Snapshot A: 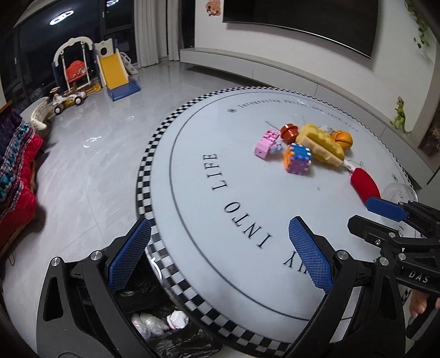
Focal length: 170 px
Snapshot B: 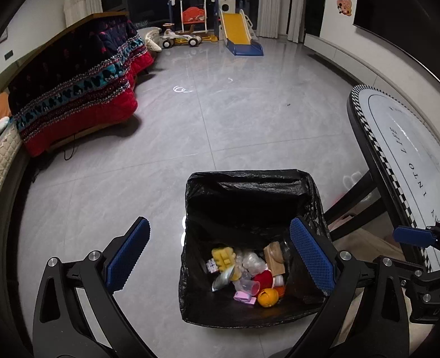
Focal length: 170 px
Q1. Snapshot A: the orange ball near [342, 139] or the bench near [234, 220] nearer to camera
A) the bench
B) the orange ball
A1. A

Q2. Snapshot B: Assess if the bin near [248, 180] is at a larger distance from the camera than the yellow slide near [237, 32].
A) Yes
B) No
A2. B

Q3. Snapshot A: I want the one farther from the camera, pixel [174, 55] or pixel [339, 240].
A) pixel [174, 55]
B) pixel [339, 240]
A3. A

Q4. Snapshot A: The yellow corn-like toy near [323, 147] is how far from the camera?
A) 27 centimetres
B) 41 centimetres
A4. A

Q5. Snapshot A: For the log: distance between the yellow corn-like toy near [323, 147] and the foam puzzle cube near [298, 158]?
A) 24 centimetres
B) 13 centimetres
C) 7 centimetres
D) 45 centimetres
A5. C

